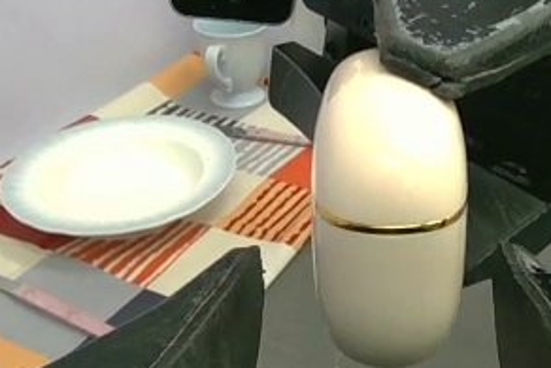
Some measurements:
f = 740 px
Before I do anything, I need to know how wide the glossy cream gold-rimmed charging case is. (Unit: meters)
0.022 m

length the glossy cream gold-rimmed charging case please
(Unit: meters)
0.046 m

